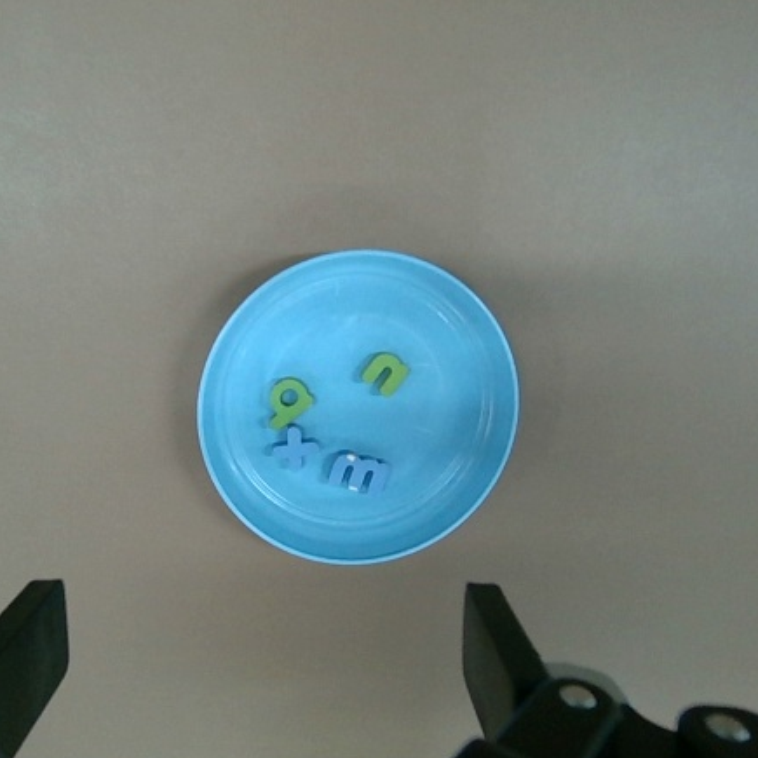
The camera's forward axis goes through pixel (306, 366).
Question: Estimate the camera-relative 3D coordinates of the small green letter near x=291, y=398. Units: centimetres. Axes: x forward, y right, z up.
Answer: 42.8, -1.0, -2.0

